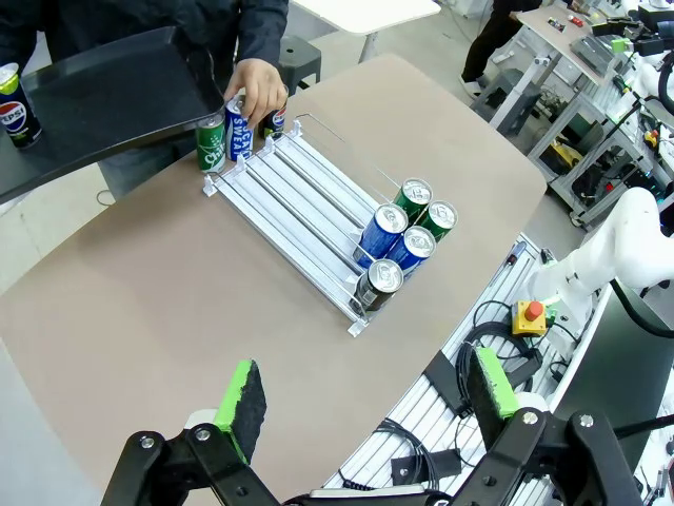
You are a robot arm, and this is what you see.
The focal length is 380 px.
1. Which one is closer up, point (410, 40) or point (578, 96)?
Point (578, 96).
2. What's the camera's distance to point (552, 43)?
5 feet.
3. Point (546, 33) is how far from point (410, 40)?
4 feet.
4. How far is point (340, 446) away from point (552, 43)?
7 feet.
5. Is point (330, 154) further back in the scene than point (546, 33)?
No.
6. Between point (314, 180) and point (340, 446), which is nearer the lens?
Point (340, 446).
